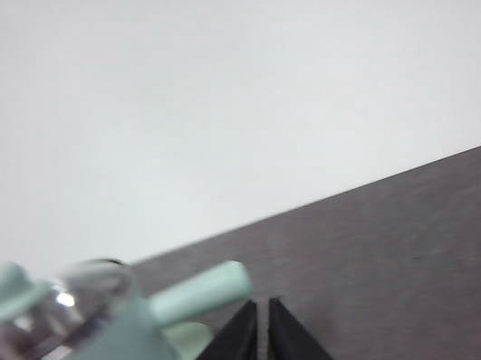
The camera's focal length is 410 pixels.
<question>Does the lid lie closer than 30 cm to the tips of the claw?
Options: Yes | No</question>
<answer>Yes</answer>
